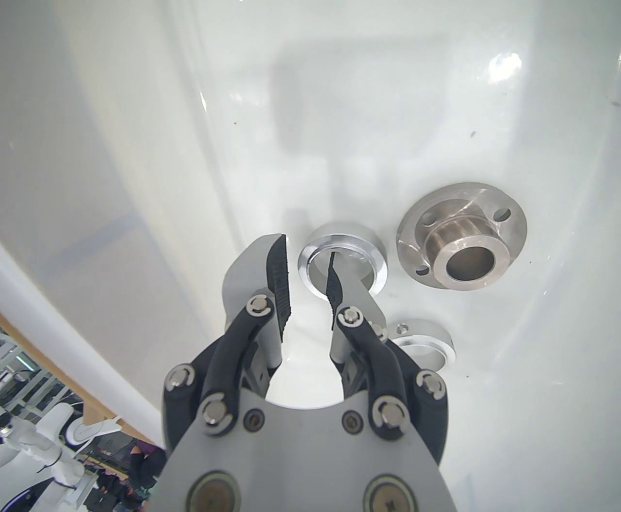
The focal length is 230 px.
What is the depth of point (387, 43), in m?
0.08
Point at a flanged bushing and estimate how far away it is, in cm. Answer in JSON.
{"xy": [461, 238], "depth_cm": 9.2}
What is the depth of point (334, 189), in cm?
11.7
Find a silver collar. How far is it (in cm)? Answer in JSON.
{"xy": [436, 335], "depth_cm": 14.5}
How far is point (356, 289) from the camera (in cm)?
10.2
